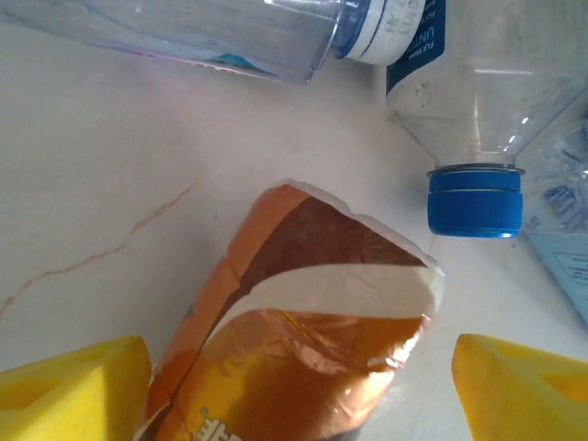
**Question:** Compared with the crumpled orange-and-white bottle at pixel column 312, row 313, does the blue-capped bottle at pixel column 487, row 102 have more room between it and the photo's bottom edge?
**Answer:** Yes.

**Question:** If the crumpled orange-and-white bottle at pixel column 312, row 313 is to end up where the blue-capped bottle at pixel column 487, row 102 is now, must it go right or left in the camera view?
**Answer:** Right.

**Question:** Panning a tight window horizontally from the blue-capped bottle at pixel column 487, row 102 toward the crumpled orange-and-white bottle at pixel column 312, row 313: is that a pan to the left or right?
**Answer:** Left.

